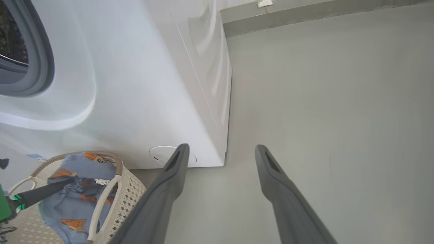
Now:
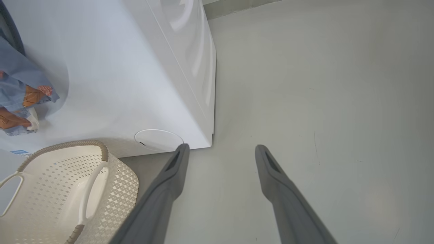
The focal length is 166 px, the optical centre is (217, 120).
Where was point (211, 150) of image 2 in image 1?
[223, 169]
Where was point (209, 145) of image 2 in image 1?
[222, 164]
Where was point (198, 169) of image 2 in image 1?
[209, 188]
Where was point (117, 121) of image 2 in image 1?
[134, 135]
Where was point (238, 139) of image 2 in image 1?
[252, 160]
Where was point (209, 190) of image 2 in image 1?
[220, 212]
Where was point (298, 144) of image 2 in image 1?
[315, 170]
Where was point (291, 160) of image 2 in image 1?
[307, 187]
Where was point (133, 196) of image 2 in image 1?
hidden
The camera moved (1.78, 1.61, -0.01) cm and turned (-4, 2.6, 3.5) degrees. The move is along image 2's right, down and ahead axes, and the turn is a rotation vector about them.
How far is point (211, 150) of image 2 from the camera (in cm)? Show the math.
Match in image 1: (223, 169)
Lens distortion: small
Without the rotation = (223, 169) rotated by (4, -2.6, -3.5) degrees = (218, 156)
Parallax in x = 218 - 211 = 7 px, too small to triangulate
Depth by eye ≈ 41.5 cm
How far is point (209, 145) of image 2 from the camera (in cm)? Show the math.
Match in image 1: (222, 164)
Lens distortion: small
Without the rotation = (222, 164) rotated by (4, -2.6, -3.5) degrees = (217, 152)
Parallax in x = 217 - 209 = 8 px, too small to triangulate
Depth by eye ≈ 39.0 cm
